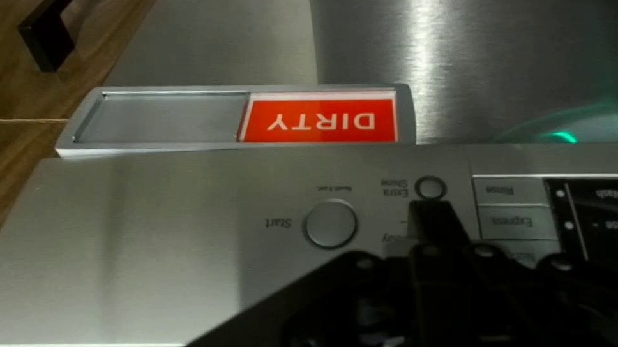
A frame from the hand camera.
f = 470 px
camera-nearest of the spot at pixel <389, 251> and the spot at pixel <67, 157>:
The spot at pixel <389, 251>.
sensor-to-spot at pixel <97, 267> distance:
19 cm.
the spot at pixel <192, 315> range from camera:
17 cm.
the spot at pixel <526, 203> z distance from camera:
18 cm.
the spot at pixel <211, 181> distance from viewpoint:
21 cm.
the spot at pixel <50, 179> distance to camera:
23 cm.
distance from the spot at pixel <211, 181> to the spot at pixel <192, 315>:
6 cm.
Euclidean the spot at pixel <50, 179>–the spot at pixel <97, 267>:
6 cm.
